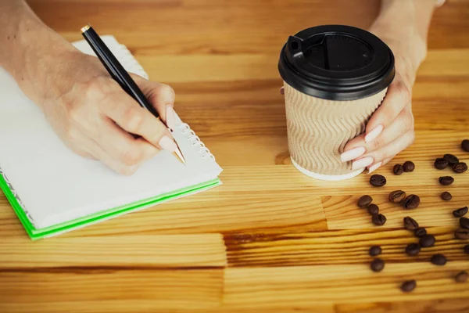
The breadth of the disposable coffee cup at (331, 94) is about 8 cm.
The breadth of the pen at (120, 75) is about 1 cm.
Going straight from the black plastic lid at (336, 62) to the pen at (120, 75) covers 17 cm.
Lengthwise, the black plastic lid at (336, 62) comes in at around 9 cm.
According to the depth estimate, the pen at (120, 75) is 66 cm from the camera.
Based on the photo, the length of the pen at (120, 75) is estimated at 14 cm.
